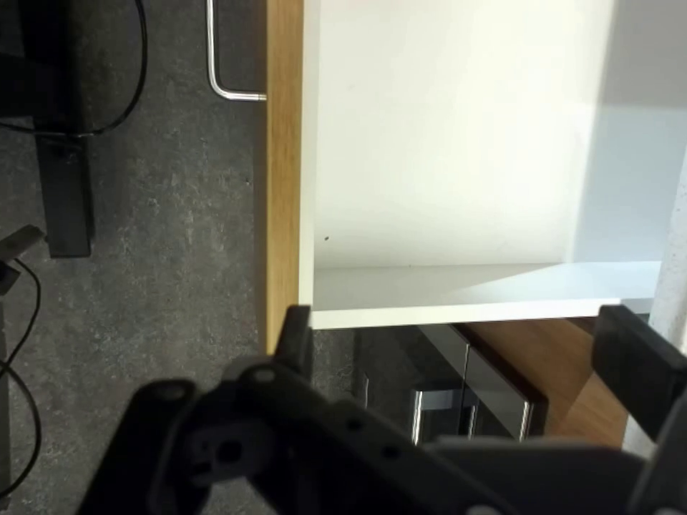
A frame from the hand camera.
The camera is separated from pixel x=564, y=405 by 47.5 cm.
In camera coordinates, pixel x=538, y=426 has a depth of 50.1 cm.
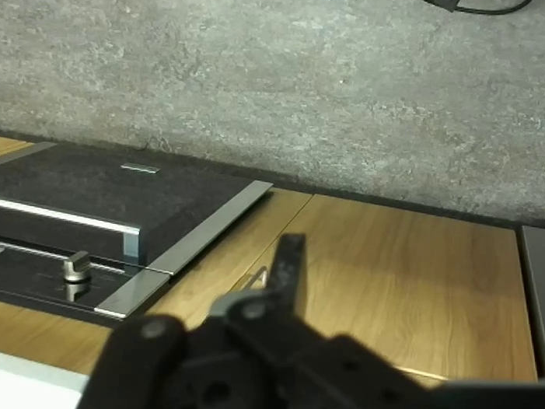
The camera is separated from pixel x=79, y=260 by 87.0 cm.
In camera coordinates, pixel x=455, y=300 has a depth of 89.0 cm.
